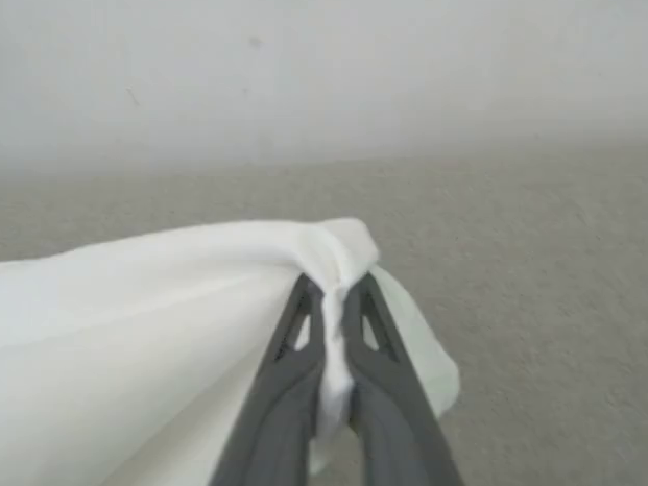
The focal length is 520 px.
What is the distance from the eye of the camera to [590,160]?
0.379 m

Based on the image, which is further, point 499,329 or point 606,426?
point 499,329

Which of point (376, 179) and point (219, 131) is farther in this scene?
point (219, 131)

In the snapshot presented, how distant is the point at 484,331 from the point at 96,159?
0.437m

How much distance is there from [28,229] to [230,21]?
0.225 m

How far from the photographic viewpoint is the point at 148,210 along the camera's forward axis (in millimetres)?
362

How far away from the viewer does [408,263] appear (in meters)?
0.307

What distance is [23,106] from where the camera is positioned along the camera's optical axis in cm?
48.8

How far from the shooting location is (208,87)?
0.470 meters

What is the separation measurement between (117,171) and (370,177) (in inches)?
12.12

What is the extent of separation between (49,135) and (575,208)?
483 mm

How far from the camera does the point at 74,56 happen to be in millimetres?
448

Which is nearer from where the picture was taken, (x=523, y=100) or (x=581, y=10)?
(x=581, y=10)

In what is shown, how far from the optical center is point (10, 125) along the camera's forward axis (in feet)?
1.660

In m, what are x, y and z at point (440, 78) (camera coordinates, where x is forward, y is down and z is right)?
(0.464, -0.151, 0.108)

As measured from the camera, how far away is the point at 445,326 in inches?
10.79

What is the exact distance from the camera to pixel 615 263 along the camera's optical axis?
30.1cm

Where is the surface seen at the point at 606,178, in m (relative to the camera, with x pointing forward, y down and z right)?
(0.362, -0.046, 0.204)

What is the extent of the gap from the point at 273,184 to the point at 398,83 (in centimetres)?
17.2

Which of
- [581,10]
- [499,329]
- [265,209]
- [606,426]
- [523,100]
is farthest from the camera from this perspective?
[523,100]

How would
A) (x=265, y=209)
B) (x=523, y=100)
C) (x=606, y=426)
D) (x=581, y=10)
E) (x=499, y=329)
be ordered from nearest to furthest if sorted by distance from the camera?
1. (x=606, y=426)
2. (x=499, y=329)
3. (x=265, y=209)
4. (x=581, y=10)
5. (x=523, y=100)

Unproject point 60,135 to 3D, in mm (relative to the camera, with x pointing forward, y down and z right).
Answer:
(514, -108, -263)

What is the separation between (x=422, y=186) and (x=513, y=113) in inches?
7.59
